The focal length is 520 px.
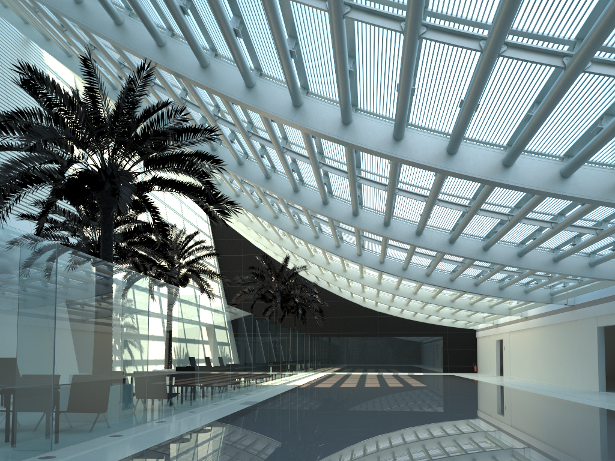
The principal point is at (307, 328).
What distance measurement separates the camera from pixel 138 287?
9.09m

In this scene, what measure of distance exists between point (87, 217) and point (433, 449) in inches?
515

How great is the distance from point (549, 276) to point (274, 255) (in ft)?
83.7

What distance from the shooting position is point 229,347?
1494 cm

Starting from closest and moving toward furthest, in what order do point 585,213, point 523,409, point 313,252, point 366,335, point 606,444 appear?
point 606,444 < point 585,213 < point 523,409 < point 313,252 < point 366,335

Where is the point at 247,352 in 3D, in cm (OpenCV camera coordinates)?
(-196, 79, 1721)

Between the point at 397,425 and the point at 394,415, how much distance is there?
1.76 meters

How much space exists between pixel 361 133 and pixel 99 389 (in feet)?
20.0

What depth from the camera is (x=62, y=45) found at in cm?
1610

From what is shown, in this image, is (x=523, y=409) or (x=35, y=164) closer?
(x=35, y=164)

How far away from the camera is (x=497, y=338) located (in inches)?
1279

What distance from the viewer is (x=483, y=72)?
21.1 ft

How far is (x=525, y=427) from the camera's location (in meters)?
9.32

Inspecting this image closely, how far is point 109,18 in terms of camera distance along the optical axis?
9905 mm

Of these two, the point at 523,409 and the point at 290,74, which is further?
the point at 523,409

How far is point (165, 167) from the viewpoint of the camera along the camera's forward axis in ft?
33.2

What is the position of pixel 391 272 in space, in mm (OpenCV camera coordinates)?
(3405, -2223, 21128)

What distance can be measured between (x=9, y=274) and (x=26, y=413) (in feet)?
5.34

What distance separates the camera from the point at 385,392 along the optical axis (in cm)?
1801

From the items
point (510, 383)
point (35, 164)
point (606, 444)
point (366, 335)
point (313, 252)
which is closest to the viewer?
point (606, 444)

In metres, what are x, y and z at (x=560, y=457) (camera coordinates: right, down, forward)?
(3.16, 1.61, 6.54)

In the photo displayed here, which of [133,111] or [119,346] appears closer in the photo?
[119,346]

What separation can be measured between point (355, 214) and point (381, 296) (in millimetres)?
18429
